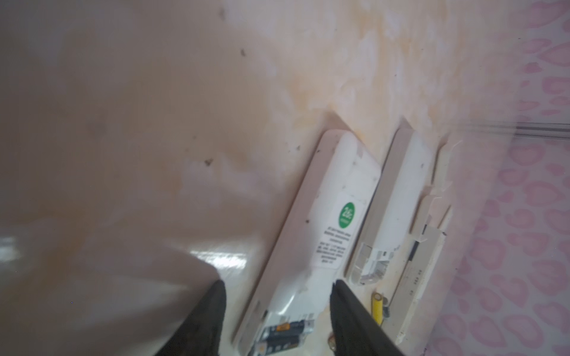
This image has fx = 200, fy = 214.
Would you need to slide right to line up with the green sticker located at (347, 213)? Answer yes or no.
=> Yes.
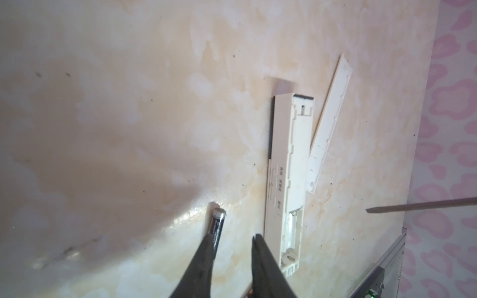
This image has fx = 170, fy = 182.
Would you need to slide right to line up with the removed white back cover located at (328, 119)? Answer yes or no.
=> Yes.
